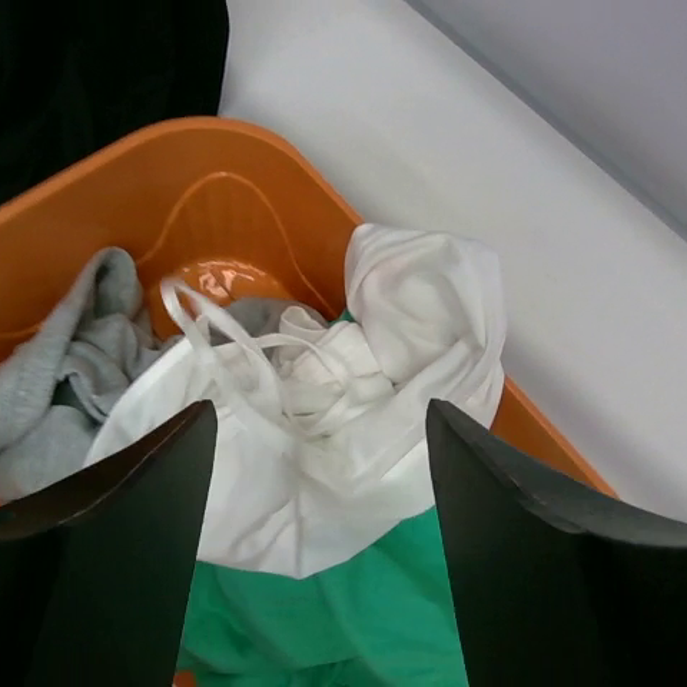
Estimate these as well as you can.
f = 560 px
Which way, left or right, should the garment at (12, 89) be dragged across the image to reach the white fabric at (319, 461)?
Right.
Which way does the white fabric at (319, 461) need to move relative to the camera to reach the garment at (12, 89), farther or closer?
Farther.
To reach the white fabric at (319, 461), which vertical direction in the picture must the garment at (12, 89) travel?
Down.
